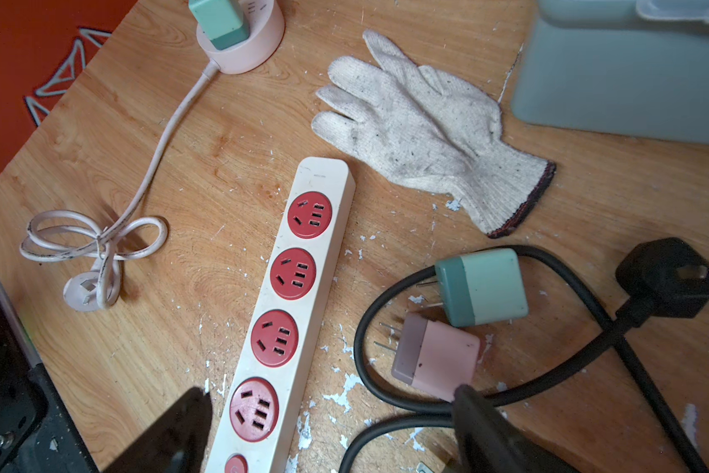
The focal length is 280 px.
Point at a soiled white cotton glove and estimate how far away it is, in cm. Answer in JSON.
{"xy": [498, 179], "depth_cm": 20.9}
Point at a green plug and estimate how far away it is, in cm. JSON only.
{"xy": [481, 287], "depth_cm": 17.5}
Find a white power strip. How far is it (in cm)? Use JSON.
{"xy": [246, 466], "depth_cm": 18.4}
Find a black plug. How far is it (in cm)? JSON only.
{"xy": [655, 263], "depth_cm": 15.9}
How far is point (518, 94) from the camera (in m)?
0.204
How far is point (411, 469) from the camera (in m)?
0.183
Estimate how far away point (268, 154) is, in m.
0.288
